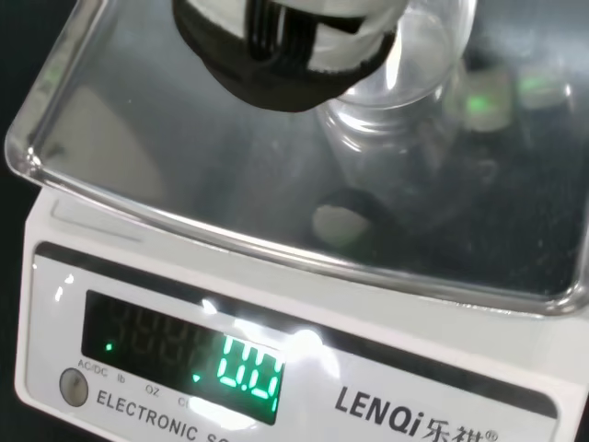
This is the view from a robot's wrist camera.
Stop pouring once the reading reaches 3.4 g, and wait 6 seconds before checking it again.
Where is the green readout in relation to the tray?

Below it, on the front panel

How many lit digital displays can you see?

One

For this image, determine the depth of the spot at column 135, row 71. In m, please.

0.194 meters.

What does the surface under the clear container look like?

Shiny, reflective metal

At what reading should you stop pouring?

3.4 g

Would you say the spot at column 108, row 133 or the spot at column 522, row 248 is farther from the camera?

The spot at column 108, row 133.

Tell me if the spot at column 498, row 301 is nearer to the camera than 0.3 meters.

Yes.

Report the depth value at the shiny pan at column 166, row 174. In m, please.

0.176 meters.

